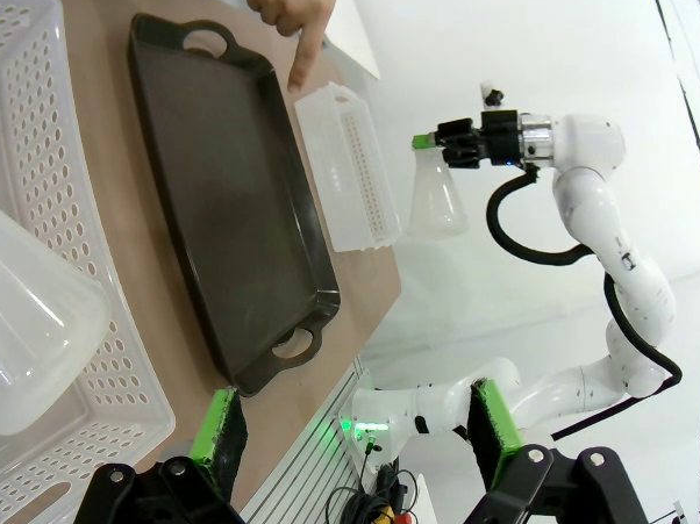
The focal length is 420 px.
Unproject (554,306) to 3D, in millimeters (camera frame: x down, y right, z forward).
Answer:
(187, 881, 1669)

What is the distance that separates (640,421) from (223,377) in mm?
1902

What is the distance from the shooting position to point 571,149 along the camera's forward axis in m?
0.574

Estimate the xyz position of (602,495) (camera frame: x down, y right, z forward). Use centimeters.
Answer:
(5.3, 5.8, 7.4)

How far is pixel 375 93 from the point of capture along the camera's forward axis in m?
1.590

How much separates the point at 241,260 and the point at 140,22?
10.88 inches

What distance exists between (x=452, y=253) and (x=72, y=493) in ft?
5.536

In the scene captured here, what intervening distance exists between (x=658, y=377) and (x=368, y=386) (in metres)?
0.734

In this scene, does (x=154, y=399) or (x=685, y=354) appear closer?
(x=154, y=399)

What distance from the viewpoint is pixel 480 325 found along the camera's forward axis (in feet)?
5.893

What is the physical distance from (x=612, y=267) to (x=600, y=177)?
14.4 centimetres

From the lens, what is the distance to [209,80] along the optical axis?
17.98 inches

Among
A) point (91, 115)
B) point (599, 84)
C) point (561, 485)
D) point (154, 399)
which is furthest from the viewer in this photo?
point (599, 84)

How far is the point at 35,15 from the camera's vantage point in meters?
0.177

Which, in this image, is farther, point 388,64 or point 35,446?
point 388,64

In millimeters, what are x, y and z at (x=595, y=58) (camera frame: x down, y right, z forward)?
(-782, 944, 1291)

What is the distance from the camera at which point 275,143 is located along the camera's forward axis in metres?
0.572

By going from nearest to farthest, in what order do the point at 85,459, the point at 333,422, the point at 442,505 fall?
the point at 85,459, the point at 333,422, the point at 442,505

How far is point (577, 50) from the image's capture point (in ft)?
4.283

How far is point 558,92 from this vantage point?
1387mm

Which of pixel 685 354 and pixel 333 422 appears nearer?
pixel 333 422

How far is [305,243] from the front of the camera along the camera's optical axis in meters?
0.600

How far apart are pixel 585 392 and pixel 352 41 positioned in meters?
1.193
